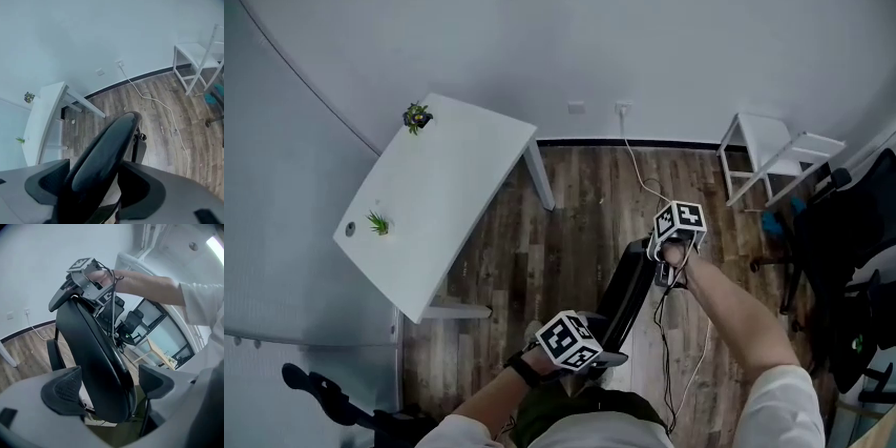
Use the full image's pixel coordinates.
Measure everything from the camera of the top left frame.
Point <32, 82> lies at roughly 0.771 m from the camera.
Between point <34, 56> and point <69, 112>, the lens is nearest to point <34, 56>.
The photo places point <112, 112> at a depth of 1.137 m.
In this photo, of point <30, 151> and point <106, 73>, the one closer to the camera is point <30, 151>.
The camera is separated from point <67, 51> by 0.628 m.
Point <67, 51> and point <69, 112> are 1.149 m apart.
